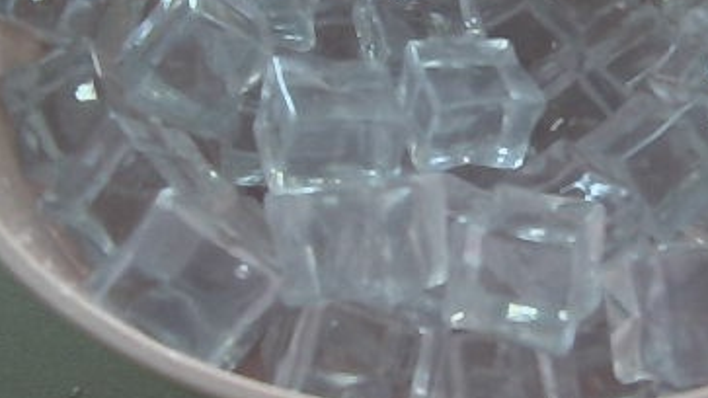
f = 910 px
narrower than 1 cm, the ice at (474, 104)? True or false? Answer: false
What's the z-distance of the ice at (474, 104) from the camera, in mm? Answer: around 183 mm
